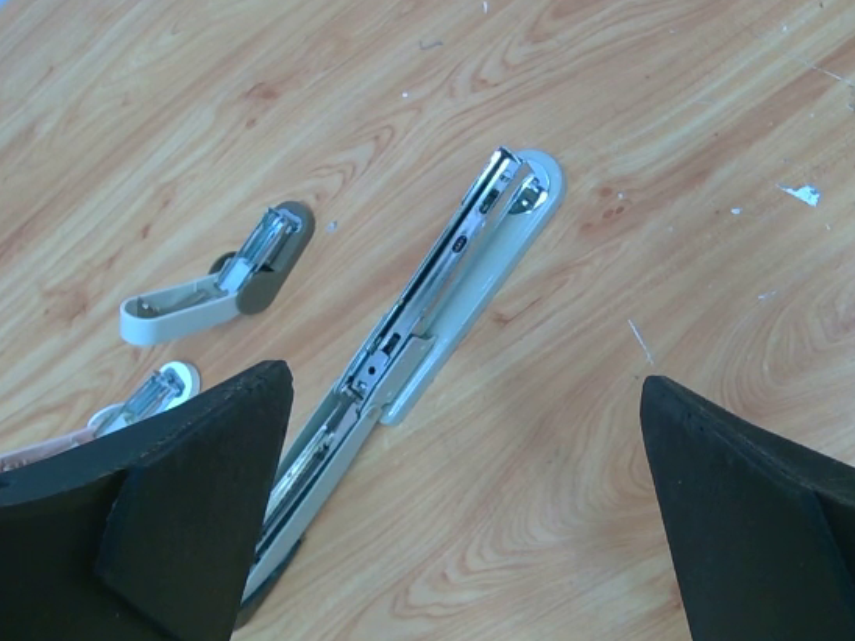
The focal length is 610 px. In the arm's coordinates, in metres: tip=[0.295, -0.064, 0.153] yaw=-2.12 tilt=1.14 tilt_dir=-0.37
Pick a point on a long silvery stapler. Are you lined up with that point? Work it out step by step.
Long silvery stapler: pixel (515, 195)
Going straight down, the gripper lands at: (572, 415)
Gap right in the image ≈ -0.022 m
Gap up in the image ≈ 0.100 m
Image right, in the arm's axes = (cos(yaw), sin(yaw)) = (cos(-2.12), sin(-2.12)) = (-0.522, -0.853)
Image up, in the arm's axes = (-sin(yaw), cos(yaw)) = (0.853, -0.522)
Move = gap right × image right + gap up × image up = -0.022 × (-0.522, -0.853) + 0.100 × (0.853, -0.522) = (0.097, -0.033) m
Goal = tip + move = (0.295, -0.064) + (0.097, -0.033) = (0.392, -0.097) m
Length of the move = √(0.097² + (-0.033)²) = 0.102 m
Lined up (within 0.02 m)? 0.102 ≥ 0.02, so no
